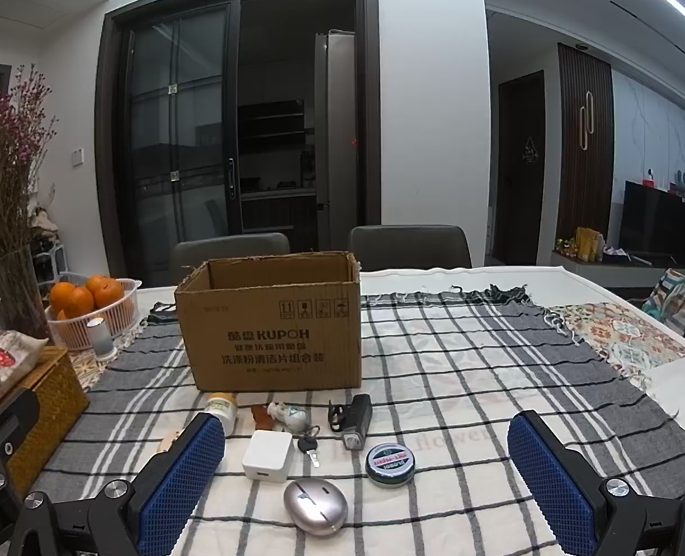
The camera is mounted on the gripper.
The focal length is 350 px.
Looking through the camera, the point at <88, 153> is about 146 cm away.
The estimated depth of the point at <71, 262> from the camera is 162 cm.
The front-to-back separation from the point at <436, 230> back to the point at <533, 120> is 175 cm.
The distance from the camera to the point at <342, 31> comes out to 161 cm.
